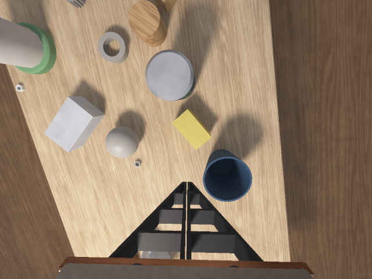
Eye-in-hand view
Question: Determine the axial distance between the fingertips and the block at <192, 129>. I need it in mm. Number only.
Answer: 193

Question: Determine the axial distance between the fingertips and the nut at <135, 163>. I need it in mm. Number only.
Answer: 241

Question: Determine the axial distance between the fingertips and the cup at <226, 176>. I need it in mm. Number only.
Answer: 215

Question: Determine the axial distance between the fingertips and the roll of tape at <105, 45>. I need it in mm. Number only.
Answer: 233

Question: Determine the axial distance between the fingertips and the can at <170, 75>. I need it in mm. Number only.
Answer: 115

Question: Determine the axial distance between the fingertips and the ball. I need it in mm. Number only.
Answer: 185

